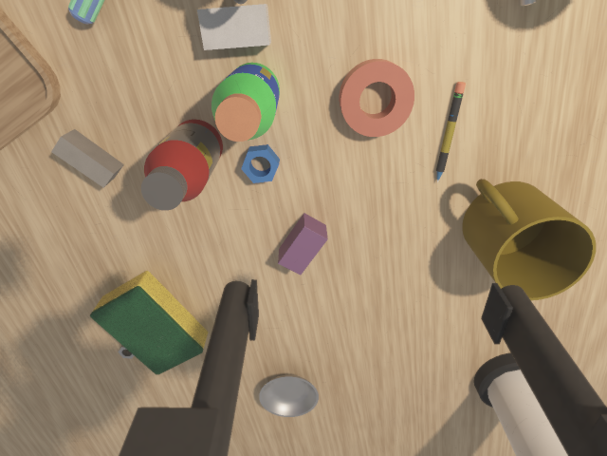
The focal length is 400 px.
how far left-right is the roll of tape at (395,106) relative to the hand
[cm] 5.1 right
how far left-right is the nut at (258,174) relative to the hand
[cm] 7.6 left
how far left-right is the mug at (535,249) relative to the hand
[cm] 22.0 right
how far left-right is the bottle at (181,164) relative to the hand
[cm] 12.2 left
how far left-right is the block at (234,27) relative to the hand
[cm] 8.6 left
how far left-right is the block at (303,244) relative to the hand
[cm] 3.1 left
